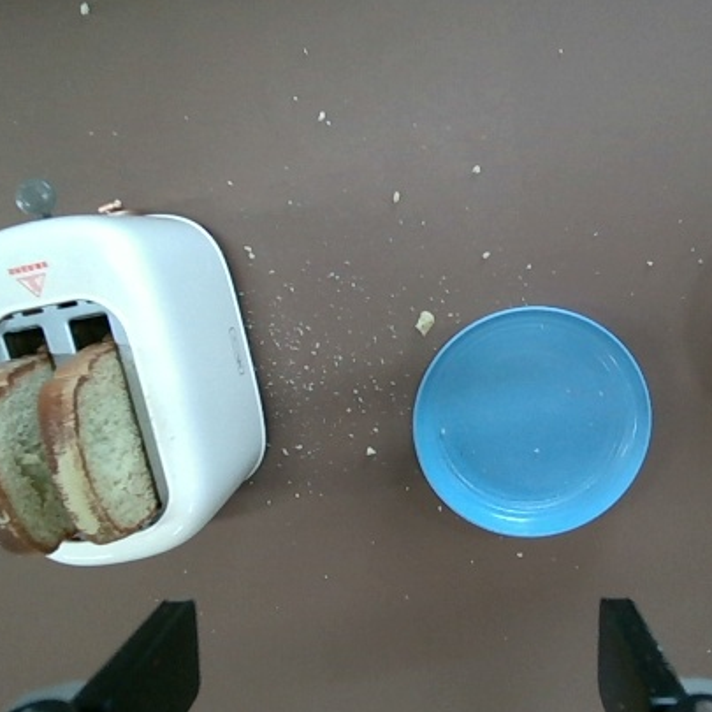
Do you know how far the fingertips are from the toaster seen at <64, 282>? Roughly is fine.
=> 342 millimetres
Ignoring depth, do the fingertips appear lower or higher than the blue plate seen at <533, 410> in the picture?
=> lower
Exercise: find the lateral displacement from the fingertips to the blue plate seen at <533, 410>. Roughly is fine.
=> right: 86 millimetres
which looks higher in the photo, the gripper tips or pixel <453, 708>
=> the gripper tips
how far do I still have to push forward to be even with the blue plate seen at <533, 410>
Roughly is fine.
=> 419 millimetres
